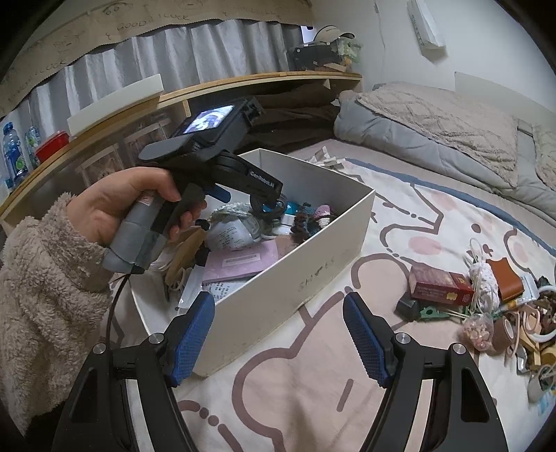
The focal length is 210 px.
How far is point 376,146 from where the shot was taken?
0.702 m

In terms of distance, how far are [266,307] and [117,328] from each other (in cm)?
24.7

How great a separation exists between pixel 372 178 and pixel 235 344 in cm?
48.0

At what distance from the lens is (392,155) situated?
67.4 centimetres

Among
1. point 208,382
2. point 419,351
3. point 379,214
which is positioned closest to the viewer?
point 419,351

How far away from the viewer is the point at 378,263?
29.9 cm

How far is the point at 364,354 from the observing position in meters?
0.081

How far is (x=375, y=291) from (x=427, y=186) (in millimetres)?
338

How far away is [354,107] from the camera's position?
0.684m

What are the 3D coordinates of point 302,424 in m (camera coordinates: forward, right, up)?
(0.148, 0.022, -0.176)

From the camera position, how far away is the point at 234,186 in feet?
0.700

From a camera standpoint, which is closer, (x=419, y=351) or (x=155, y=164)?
(x=419, y=351)

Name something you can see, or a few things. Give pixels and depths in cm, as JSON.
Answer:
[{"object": "red carton", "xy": [438, 283], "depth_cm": 20.2}, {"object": "grey duvet", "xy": [399, 134], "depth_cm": 61.2}, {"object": "wooden shelf", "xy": [243, 83], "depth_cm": 57.3}]

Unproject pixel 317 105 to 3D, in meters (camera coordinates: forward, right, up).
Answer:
(0.708, 0.146, 0.517)

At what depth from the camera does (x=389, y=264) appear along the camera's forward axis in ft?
0.965

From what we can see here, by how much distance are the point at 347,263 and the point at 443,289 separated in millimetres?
148

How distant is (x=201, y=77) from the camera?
71.5 cm

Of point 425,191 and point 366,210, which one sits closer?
point 366,210
